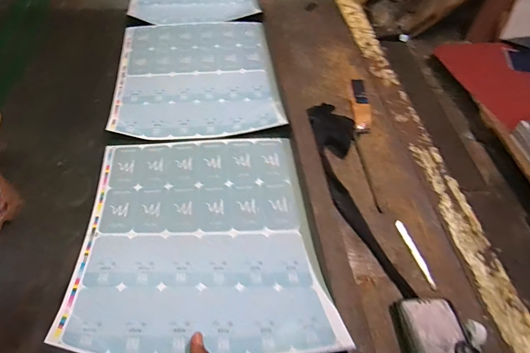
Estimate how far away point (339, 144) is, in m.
0.604
